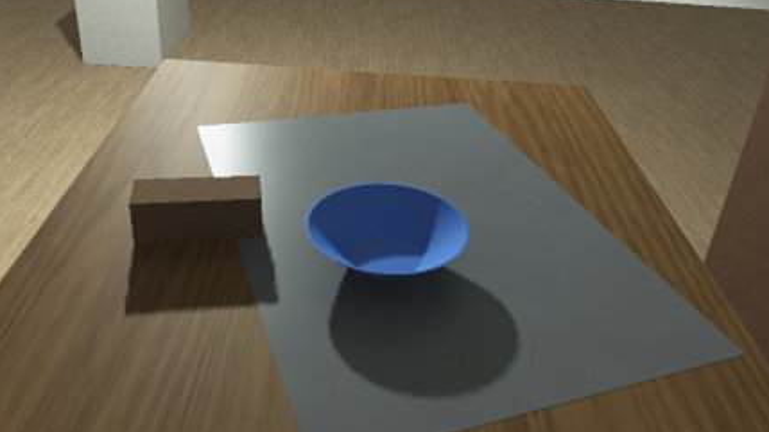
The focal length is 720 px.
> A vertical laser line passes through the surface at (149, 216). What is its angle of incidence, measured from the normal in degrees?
90
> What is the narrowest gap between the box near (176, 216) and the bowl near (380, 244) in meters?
0.039
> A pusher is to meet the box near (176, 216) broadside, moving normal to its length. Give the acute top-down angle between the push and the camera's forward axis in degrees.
11
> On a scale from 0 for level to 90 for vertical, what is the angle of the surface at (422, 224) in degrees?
41
